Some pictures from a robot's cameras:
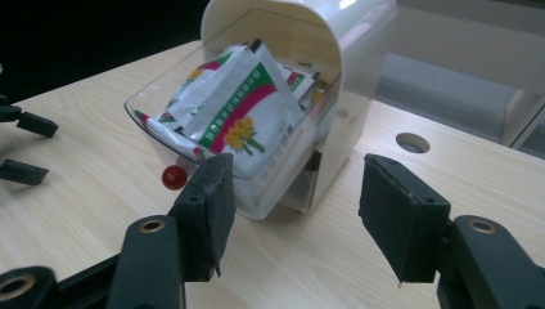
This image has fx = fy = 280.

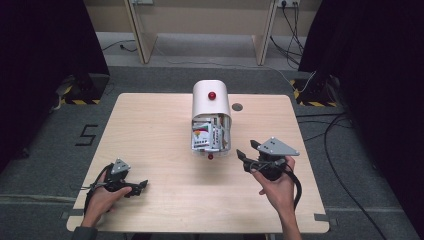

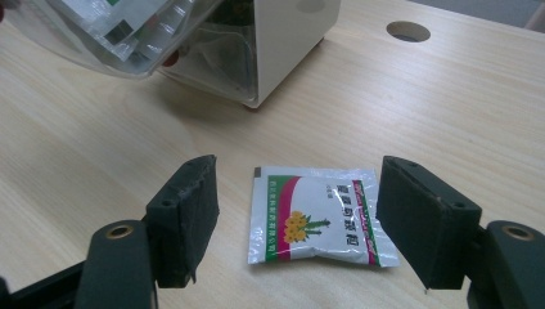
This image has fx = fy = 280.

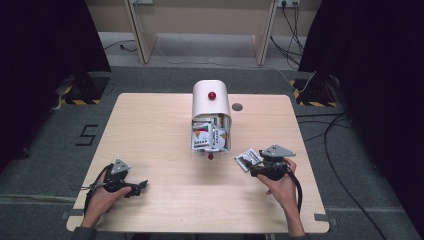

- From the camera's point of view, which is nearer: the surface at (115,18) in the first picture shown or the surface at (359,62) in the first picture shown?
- The surface at (359,62) in the first picture shown is the nearer one.
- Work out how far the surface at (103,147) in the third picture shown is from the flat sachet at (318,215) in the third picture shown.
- Straight line: 6.6 in.
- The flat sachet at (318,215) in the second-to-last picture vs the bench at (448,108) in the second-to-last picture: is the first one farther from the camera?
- No
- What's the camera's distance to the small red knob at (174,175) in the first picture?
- Close to 7.3 in.
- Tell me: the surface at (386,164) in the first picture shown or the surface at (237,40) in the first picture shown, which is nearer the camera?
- Going with the surface at (386,164) in the first picture shown.
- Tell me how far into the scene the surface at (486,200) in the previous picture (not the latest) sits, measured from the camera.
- It's roughly 7.3 in from the lens.
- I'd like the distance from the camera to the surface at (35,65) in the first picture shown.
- Estimated at 24.5 in.
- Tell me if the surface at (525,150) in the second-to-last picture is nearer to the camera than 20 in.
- Yes
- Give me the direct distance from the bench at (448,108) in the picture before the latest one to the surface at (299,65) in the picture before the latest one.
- Approximately 5.5 in.
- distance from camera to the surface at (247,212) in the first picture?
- About 7.7 in.
